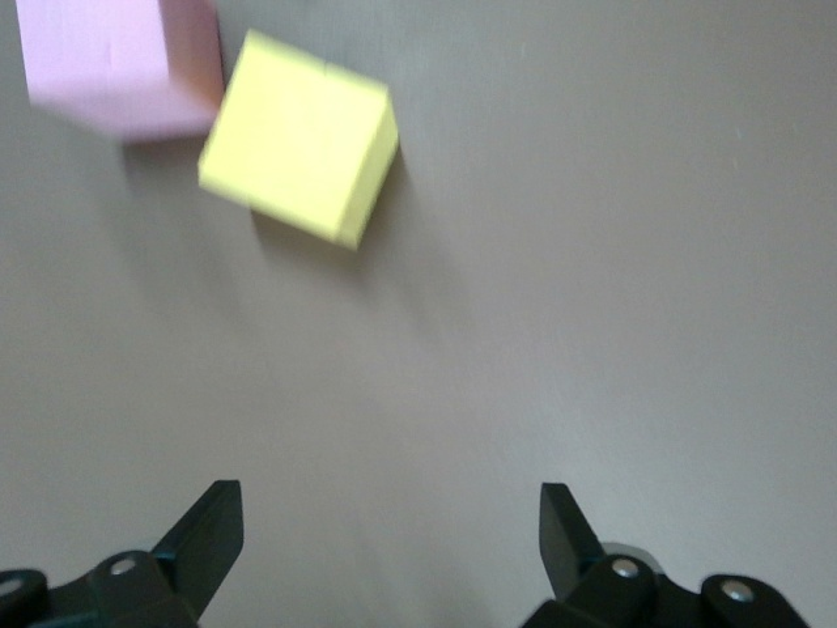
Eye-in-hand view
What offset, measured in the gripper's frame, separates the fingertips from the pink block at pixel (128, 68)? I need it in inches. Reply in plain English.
Head 4.3 inches left, 6.3 inches up and 2.2 inches forward.
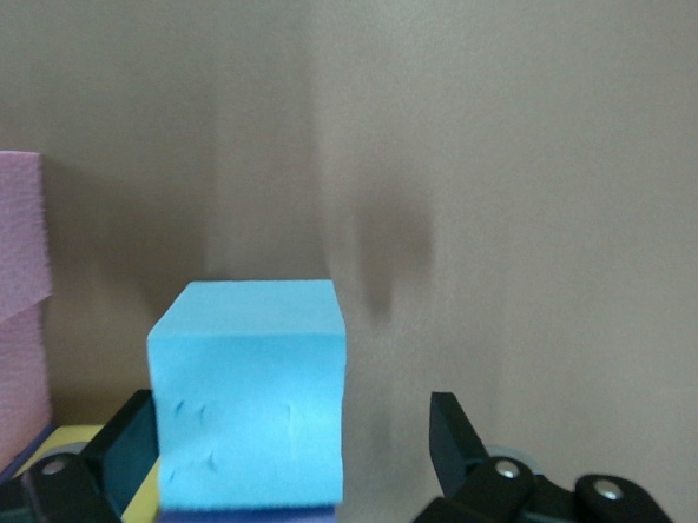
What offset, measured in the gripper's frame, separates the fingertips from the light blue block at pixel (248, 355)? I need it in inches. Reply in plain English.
Head 0.5 inches left, 1.3 inches up and 1.1 inches back.
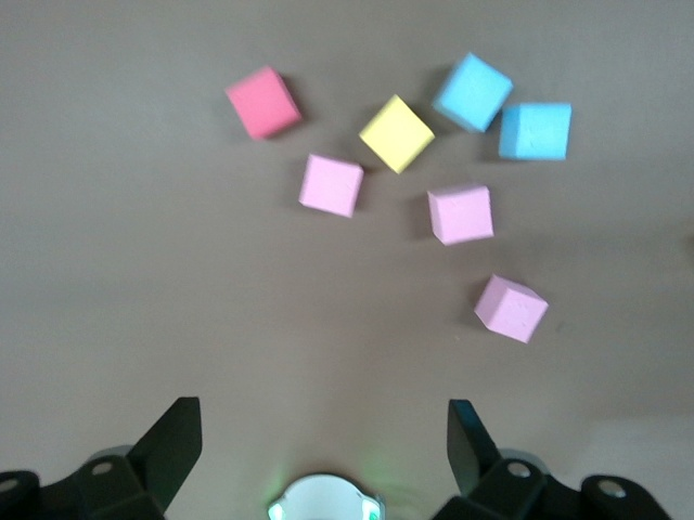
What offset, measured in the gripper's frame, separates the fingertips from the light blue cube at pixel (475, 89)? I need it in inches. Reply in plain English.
Head 6.0 inches right, 9.2 inches up and 13.3 inches forward.
